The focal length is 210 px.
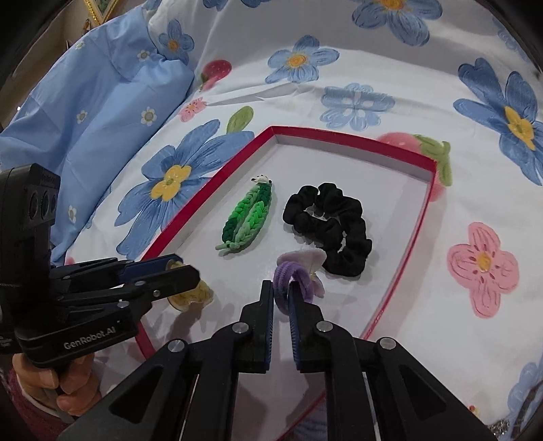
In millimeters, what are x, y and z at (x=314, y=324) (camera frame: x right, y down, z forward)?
(16, 38, 80)

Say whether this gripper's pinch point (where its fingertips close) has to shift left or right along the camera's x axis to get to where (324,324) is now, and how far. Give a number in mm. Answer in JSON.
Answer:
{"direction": "right", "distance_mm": 18}

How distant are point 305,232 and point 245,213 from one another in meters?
0.071

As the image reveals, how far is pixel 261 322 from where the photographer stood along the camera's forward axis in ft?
0.276

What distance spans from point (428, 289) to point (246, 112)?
1.218 ft

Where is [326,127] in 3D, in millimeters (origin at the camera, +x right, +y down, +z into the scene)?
(71, -150, 264)

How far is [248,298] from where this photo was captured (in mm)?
164

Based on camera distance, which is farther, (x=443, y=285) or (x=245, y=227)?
(x=245, y=227)

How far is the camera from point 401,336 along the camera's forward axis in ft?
0.362

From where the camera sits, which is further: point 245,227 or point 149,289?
point 245,227

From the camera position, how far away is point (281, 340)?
136 mm

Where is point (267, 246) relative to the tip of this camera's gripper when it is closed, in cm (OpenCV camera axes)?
(-0.9, -2.5, 5.7)

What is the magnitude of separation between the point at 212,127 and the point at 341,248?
327mm

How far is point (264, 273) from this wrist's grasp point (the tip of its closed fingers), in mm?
45

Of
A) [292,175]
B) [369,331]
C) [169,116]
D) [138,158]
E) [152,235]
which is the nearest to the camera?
[369,331]

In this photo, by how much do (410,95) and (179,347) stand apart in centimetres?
36.6

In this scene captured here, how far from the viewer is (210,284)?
0.183 metres

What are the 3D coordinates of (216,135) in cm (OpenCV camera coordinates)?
(-10.4, -16.9, 32.5)

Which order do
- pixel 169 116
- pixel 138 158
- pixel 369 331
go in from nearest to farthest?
1. pixel 369 331
2. pixel 138 158
3. pixel 169 116

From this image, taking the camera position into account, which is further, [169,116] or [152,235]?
[169,116]

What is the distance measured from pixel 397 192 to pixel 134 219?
14.67 inches

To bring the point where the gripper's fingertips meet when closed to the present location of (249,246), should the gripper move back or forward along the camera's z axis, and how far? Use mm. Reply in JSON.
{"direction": "forward", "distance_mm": 64}

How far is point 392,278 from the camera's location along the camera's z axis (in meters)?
0.134

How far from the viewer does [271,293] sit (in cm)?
10.8

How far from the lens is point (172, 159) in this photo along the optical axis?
13.34 inches

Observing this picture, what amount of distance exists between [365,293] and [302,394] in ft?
0.276

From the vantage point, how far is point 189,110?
1.343 ft
